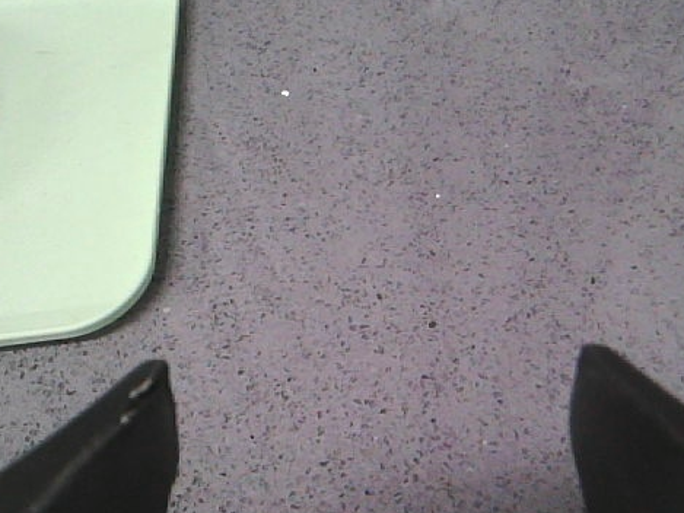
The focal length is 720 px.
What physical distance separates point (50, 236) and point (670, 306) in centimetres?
28.6

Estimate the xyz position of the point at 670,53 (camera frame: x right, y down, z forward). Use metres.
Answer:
(0.185, -0.115, 0.395)

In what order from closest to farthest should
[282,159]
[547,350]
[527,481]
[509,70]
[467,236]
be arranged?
[527,481]
[547,350]
[467,236]
[282,159]
[509,70]

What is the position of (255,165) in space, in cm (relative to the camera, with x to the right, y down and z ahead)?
(-4.5, -4.7, 37.2)

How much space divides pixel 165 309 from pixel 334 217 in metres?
0.089

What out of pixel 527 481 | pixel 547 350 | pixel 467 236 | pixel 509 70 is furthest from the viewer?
pixel 509 70

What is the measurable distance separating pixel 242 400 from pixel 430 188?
136 mm

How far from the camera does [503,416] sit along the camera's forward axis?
0.936 feet

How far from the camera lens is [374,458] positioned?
0.281 metres

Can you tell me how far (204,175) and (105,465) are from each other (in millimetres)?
292

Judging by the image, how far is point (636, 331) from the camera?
30.0cm

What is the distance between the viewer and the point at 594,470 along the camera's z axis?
0.349ft

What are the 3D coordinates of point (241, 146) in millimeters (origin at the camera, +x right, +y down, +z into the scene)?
(-53, -59, 380)

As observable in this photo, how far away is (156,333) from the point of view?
320 mm

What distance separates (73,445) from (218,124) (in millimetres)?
319

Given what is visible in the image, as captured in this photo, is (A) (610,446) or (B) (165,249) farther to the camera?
(B) (165,249)

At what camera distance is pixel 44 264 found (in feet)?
1.127

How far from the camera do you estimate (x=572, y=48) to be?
0.404 metres

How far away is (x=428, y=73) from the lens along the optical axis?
0.402 metres

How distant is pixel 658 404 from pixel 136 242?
28.9 centimetres

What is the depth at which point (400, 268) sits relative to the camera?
12.90 inches

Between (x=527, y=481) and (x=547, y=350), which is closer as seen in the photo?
(x=527, y=481)

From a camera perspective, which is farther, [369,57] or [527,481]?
[369,57]
